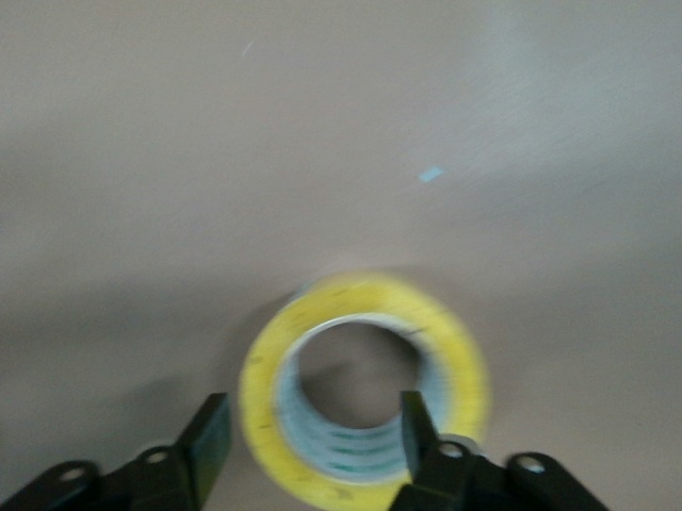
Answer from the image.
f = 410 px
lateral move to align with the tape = Right 0.006 metres.
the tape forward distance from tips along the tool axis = 0.027 metres.
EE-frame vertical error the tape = Down 0.043 metres.
